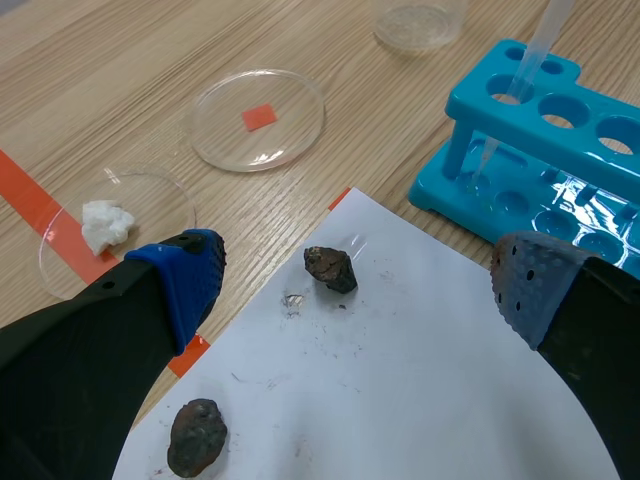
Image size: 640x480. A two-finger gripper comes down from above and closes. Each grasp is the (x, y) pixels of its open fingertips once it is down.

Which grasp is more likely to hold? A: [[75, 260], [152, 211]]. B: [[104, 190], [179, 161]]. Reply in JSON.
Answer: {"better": "A", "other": "misses"}

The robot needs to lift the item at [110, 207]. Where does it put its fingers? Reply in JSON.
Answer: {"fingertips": [[70, 259], [144, 201]]}

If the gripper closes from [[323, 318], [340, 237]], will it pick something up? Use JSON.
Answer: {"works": true}

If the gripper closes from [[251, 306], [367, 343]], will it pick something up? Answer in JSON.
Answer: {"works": false, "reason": "misses"}

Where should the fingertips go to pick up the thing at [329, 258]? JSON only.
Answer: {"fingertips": [[324, 313], [334, 240]]}

